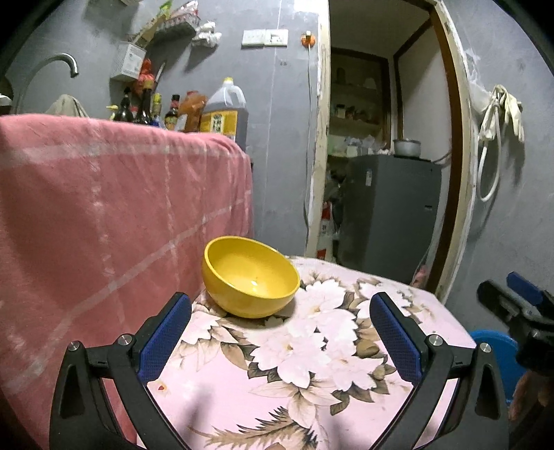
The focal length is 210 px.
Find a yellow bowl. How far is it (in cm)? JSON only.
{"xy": [249, 278], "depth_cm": 34.4}
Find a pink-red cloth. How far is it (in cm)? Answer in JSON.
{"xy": [110, 211], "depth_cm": 12.4}
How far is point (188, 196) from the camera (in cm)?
25.7
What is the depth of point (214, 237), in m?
0.360
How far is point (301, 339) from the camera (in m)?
0.251
